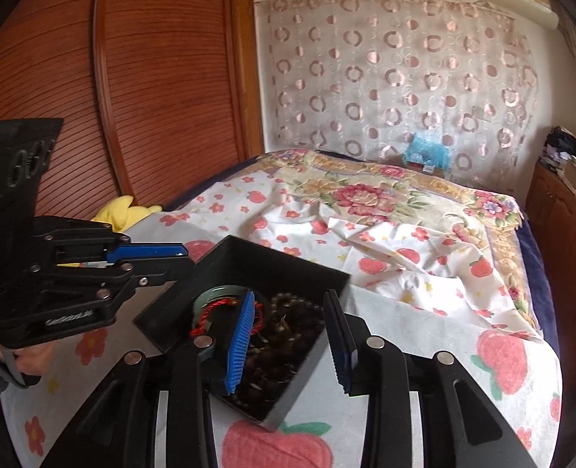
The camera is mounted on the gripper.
Question: Please tell me the depth of the spot at [194, 125] as seen from the camera.
Answer: 37.7 inches

Question: Please tell me the depth of the spot at [485, 325] as seen from the camera.
Answer: 12.6 inches

Question: Please tell me the depth of the spot at [241, 141] as seen from the camera.
Answer: 49.7 inches

Question: Please tell me the depth of the spot at [144, 173] as seen from the camera.
Answer: 31.8 inches

Question: Please tell me the depth of the spot at [291, 338] as seen from the camera.
Answer: 6.6 inches

Question: Please tell me the depth of the spot at [382, 225] as seen from the camera.
Answer: 30.1 inches

Question: Camera distance of the spot at [216, 354]?
Answer: 2.8 inches

Question: I'd like to know the distance between the spot at [291, 338] and the spot at [144, 173].
Answer: 36.2 inches

